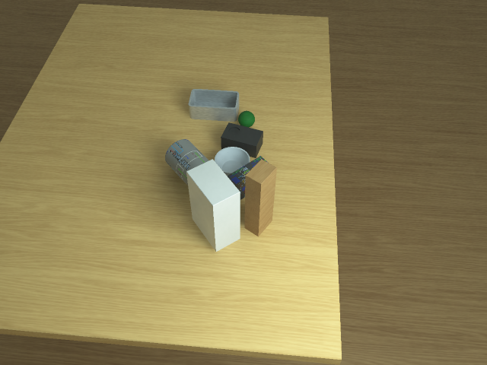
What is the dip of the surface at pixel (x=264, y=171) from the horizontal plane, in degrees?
around 0°
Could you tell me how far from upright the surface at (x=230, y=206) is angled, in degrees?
around 0°
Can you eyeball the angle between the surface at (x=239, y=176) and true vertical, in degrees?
around 89°
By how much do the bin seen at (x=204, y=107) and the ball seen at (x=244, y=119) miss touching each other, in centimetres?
around 1.0 centimeters
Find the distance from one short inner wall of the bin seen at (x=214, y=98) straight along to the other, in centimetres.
around 11.6 centimeters
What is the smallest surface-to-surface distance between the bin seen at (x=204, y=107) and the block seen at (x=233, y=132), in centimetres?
around 4.8 centimeters
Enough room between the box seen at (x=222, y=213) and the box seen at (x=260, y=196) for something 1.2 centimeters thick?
yes
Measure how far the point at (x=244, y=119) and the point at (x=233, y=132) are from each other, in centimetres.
around 5.8 centimeters
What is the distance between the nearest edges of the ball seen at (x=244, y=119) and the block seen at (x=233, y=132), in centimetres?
around 2.5 centimeters
